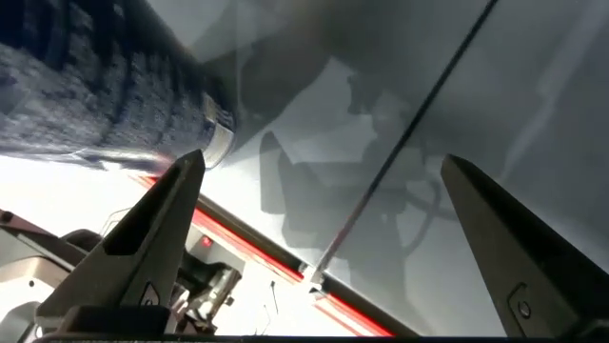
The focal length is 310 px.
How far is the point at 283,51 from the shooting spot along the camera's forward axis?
0.681 feet

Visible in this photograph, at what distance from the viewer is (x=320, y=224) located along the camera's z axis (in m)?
0.201

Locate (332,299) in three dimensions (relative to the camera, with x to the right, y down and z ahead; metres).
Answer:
(0.019, 0.083, 0.200)

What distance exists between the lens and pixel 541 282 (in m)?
0.072

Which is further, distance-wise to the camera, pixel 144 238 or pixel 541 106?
pixel 541 106

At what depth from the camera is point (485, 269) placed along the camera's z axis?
97 millimetres

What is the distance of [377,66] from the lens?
206mm

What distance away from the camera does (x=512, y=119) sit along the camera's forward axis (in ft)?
0.668

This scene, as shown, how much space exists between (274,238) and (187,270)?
0.870m

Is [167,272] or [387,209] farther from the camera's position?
[387,209]

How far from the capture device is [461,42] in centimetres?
20.6

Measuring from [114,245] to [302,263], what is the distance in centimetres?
13.8

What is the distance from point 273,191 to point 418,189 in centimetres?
9.4

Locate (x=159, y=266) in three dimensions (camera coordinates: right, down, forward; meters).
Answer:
(-0.040, 0.026, 0.086)

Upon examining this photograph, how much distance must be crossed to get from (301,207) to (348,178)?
0.118 ft

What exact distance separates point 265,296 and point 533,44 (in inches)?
36.46

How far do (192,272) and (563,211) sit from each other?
961mm

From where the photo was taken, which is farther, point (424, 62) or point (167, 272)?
point (424, 62)

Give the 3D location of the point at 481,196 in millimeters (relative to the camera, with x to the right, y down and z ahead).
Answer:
(56, 8, 97)

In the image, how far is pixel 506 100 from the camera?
204 mm

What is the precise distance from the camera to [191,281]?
96.1 cm
